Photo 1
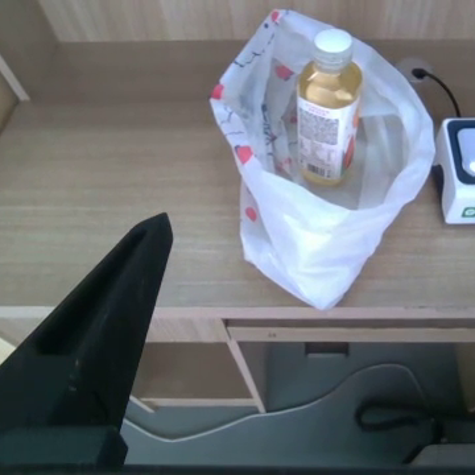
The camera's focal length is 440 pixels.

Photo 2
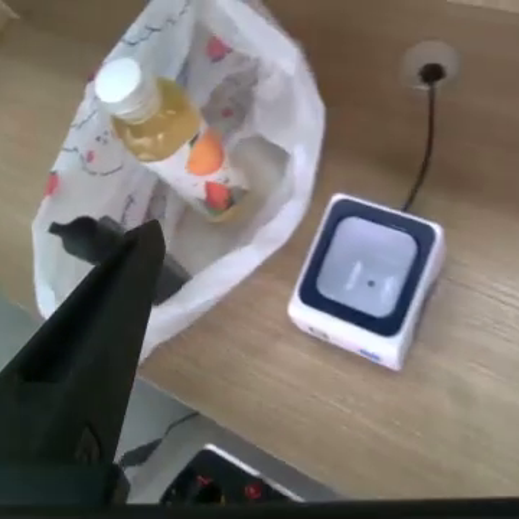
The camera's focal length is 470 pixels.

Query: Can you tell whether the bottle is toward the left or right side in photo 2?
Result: left
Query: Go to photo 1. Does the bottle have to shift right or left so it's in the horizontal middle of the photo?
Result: left
